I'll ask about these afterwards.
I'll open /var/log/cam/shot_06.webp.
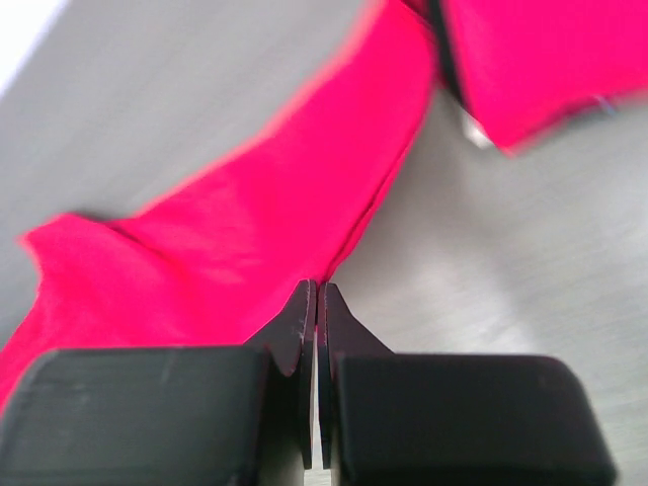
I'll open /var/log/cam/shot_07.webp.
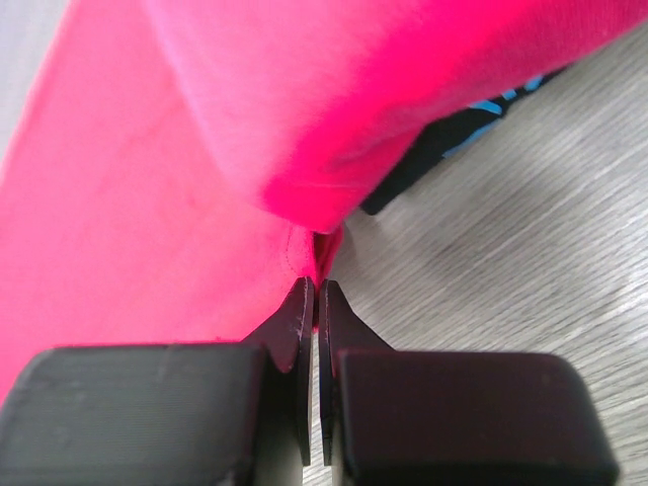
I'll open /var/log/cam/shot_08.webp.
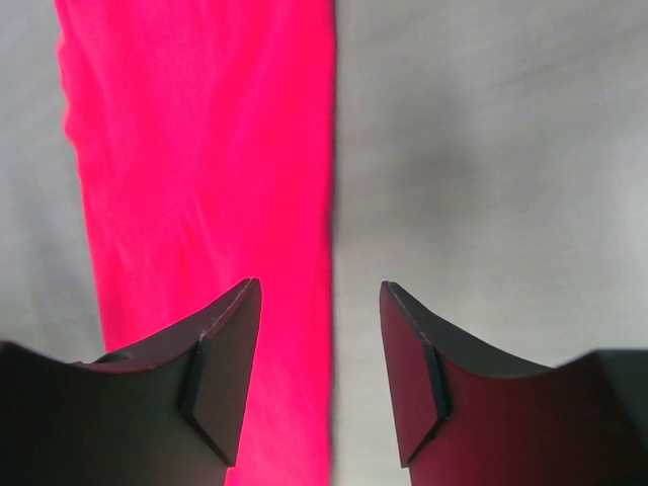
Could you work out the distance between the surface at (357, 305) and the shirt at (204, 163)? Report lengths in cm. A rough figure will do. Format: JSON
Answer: {"result_cm": 12}
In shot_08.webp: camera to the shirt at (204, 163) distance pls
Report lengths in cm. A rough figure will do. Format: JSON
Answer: {"result_cm": 23}
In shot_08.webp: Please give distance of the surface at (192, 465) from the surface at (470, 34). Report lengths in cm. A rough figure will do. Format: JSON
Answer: {"result_cm": 18}
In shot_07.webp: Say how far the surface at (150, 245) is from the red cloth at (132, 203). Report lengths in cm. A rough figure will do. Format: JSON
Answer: {"result_cm": 3}
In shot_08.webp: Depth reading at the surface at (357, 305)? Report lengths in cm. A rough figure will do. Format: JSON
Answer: {"result_cm": 22}
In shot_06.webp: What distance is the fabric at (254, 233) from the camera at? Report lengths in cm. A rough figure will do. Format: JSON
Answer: {"result_cm": 37}
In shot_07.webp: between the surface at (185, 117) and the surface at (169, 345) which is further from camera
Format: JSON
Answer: {"result": "surface at (185, 117)"}
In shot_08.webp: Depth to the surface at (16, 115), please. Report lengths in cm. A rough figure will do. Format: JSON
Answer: {"result_cm": 33}
